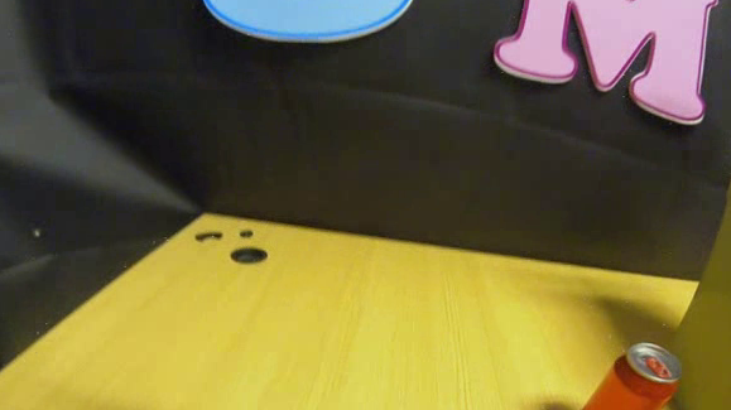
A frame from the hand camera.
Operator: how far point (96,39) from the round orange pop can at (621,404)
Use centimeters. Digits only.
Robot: 81.5
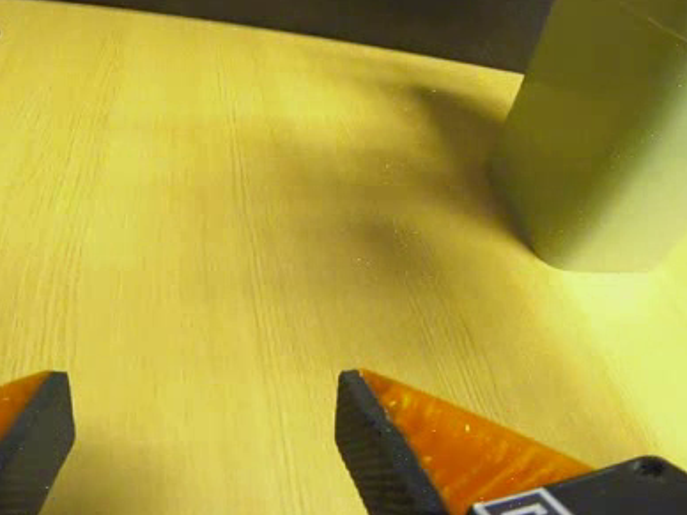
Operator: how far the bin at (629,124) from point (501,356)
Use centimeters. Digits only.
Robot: 20.3
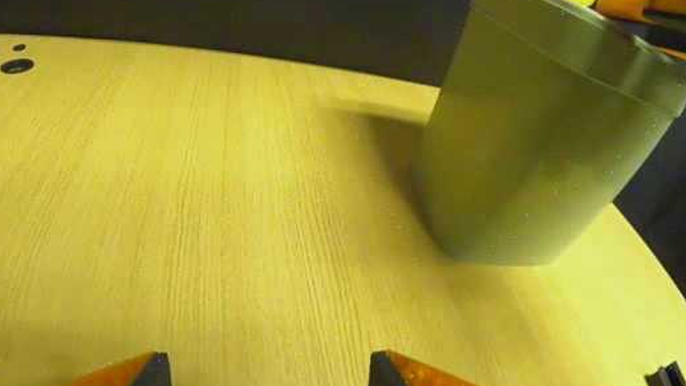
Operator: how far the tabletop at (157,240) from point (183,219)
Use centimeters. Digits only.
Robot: 3.8
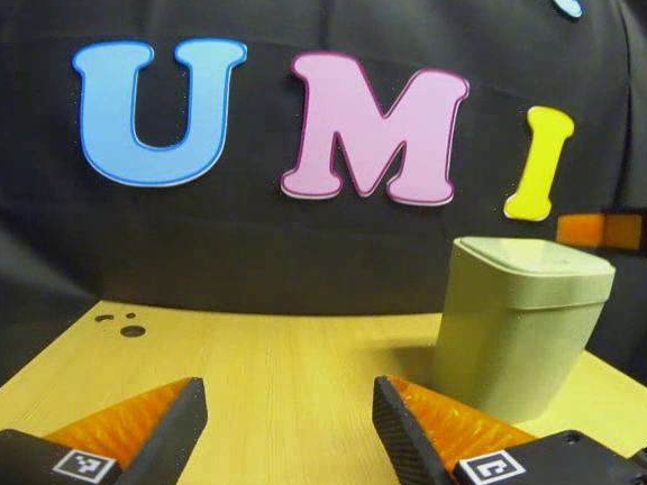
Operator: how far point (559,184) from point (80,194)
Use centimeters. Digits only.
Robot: 100.2
